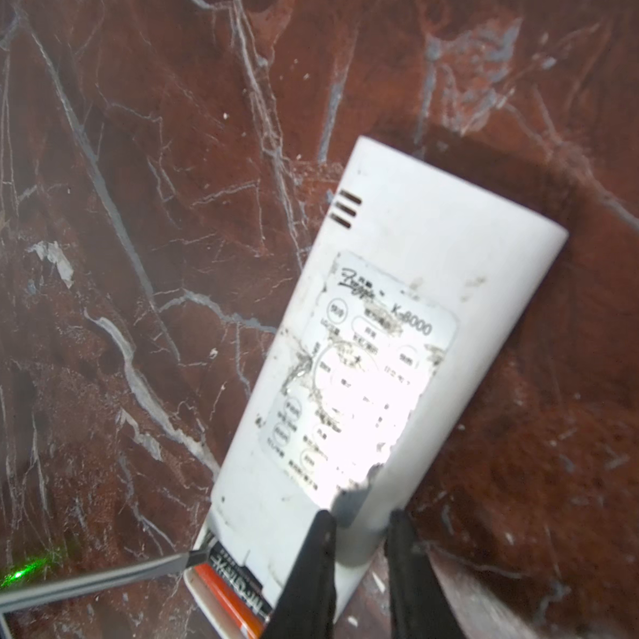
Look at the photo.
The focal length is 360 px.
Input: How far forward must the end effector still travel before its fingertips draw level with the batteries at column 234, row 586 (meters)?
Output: Approximately 0.008 m.
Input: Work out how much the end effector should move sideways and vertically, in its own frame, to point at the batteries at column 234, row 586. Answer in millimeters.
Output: 39 mm to the left, 38 mm down.
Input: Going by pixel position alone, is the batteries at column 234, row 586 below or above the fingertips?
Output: Below.
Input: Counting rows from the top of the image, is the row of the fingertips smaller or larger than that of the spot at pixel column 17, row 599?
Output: Smaller.
